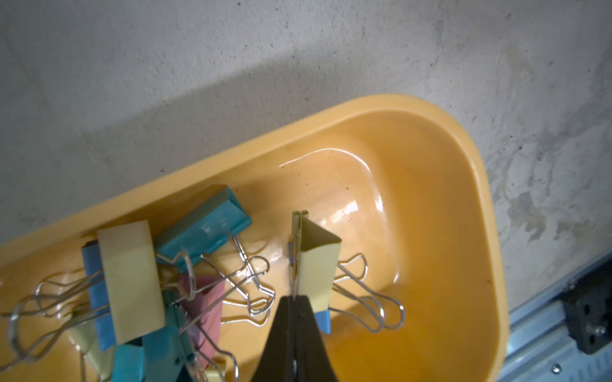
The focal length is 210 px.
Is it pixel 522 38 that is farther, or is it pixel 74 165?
pixel 522 38

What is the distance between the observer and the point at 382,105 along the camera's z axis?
0.074 metres

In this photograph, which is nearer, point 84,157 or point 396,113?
point 396,113

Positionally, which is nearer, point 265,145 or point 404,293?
point 265,145

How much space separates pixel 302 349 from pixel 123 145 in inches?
5.17

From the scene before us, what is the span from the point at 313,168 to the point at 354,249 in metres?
0.063

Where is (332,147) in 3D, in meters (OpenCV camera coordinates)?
(0.023, -0.023, 0.137)

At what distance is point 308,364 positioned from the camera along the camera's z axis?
61 mm

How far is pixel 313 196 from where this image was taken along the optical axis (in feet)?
0.462

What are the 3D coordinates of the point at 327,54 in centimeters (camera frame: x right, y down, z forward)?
(1.9, -7.4, 13.0)

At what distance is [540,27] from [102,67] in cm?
28.1

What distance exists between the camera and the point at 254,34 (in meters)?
0.122

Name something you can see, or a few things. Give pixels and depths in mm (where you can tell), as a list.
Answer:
- yellow binder clip [316, 265]
- box [456, 215]: 107 mm

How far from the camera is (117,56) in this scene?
0.369ft

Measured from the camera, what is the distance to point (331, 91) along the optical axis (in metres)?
0.134

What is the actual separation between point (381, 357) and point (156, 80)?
8.53 inches

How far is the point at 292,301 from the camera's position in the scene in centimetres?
8.5

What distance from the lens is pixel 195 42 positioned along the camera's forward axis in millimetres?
117
